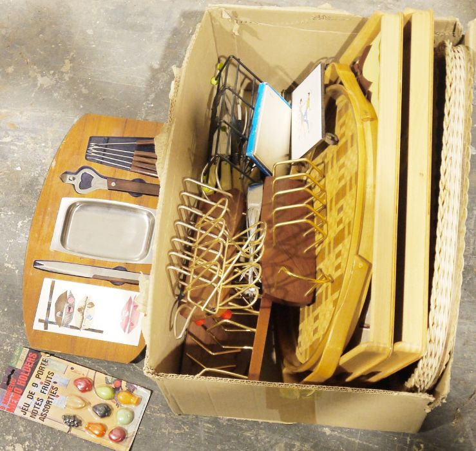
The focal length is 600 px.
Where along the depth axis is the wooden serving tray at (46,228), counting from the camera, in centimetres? roughly 106.1cm
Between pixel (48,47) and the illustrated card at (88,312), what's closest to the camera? the illustrated card at (88,312)
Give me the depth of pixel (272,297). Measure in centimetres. roughly 86.3cm
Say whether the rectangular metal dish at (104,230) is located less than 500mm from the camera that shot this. no
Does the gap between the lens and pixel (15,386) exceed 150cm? no
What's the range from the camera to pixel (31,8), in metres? roughly 1.315m
